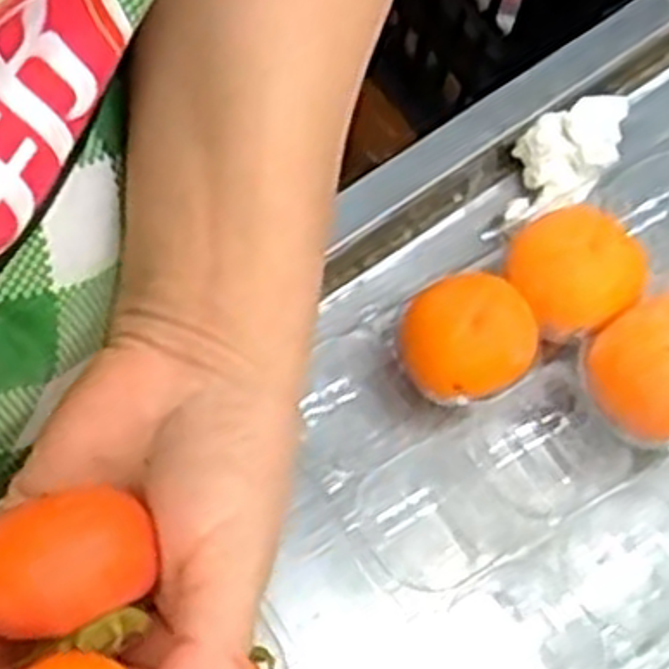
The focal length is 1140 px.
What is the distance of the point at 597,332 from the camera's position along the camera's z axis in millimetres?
450

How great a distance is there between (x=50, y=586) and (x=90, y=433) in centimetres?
5.4

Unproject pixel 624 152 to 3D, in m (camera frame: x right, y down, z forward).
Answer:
(0.124, -0.077, 0.527)

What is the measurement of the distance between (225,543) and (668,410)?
216 mm

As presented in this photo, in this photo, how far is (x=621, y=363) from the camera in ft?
1.452

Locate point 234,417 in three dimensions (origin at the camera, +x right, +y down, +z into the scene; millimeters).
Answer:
(-26, 21, 291)

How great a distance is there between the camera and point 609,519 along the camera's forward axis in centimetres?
45.7

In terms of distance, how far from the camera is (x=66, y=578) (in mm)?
262

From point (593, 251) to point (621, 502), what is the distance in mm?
97

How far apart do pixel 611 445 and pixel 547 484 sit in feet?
0.093

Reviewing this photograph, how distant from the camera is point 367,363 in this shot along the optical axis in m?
0.463

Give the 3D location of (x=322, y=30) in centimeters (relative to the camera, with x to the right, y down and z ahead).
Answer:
(-0.4, -7.8, 30.7)

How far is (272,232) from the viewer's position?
1.004 feet

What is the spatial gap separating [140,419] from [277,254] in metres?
0.057

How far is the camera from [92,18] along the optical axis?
0.246m

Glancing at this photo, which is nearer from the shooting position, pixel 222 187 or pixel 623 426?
pixel 222 187

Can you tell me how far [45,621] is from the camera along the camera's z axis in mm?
261

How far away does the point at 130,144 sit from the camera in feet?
1.048
